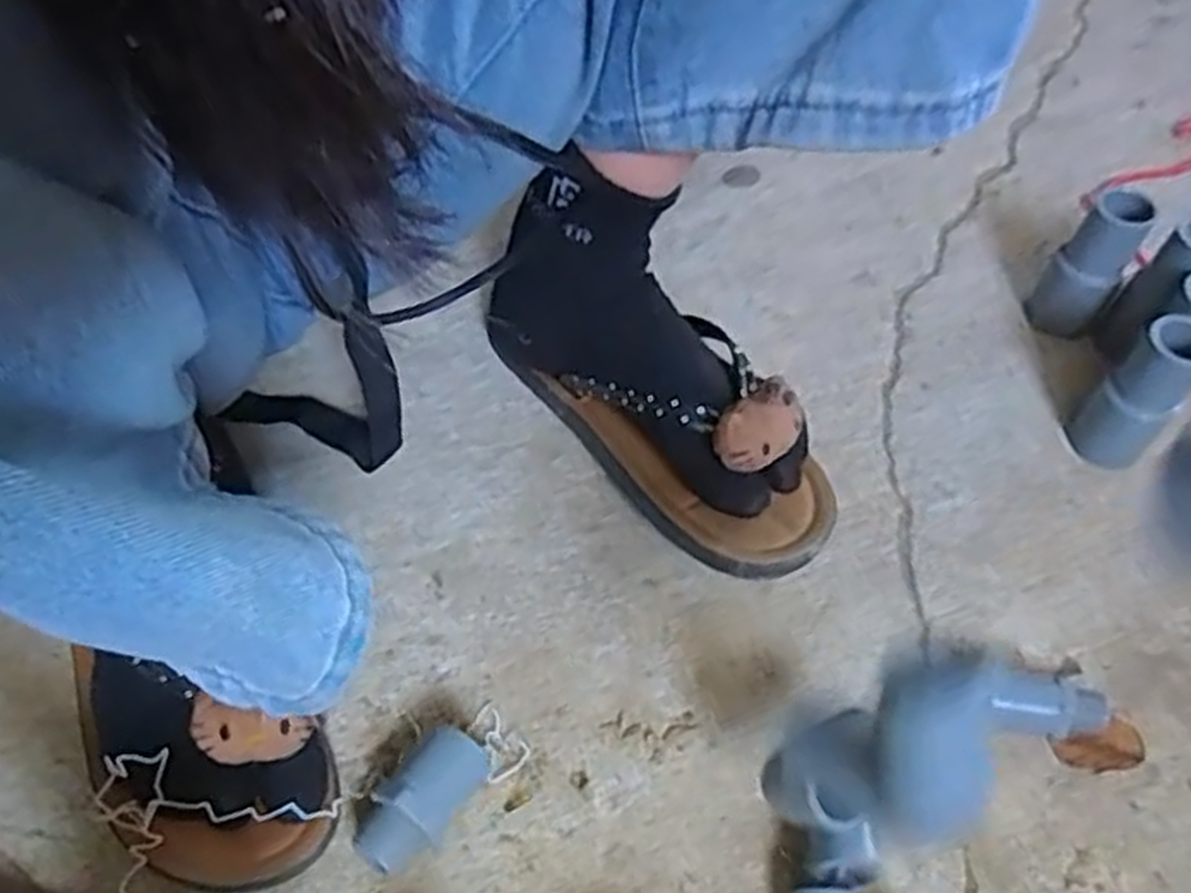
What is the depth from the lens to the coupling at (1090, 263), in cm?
56.4
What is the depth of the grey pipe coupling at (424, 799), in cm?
42.5
